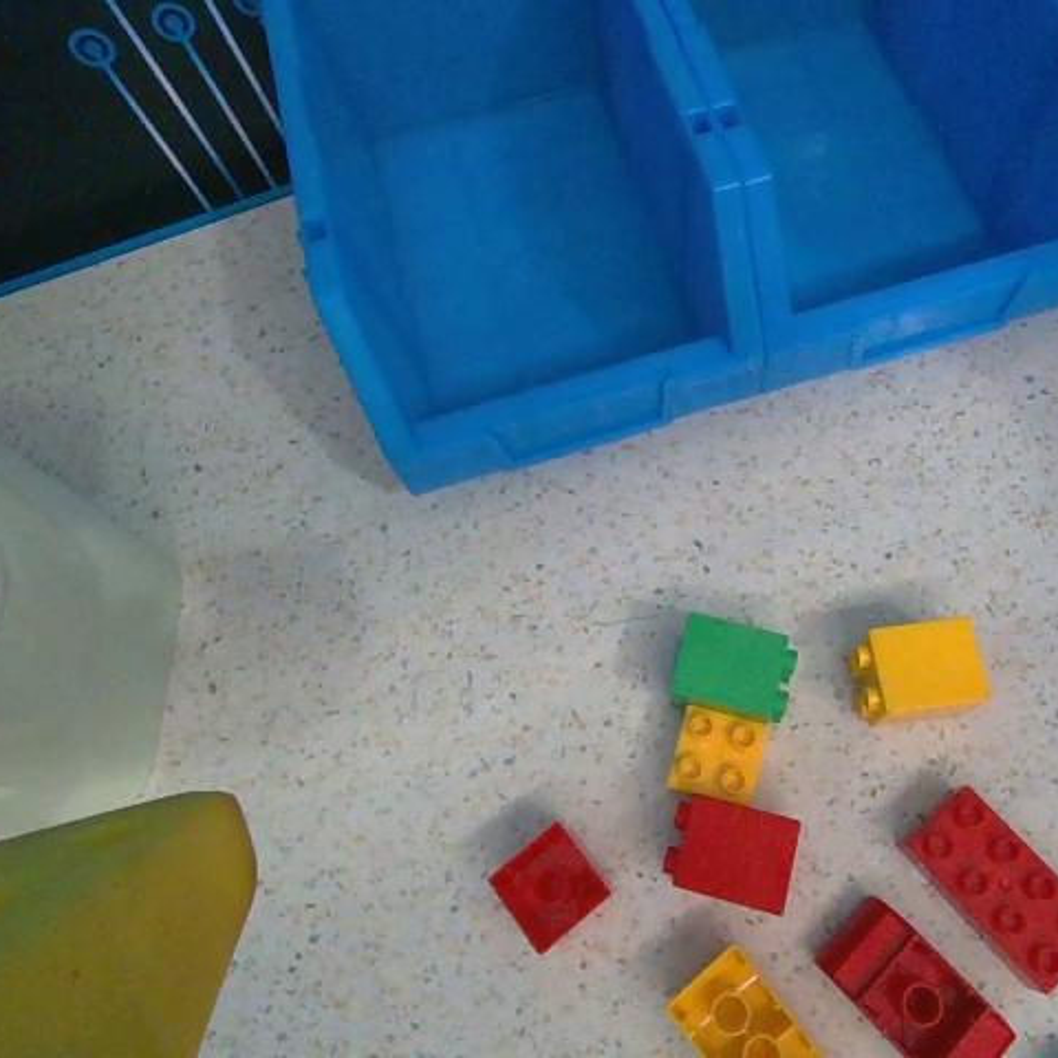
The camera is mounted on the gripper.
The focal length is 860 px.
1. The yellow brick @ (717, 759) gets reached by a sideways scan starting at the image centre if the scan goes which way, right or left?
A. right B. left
A. right
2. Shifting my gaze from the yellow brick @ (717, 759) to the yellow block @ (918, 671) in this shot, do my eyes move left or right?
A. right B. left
A. right
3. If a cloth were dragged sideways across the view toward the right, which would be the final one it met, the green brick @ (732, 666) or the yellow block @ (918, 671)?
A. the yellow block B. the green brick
A. the yellow block
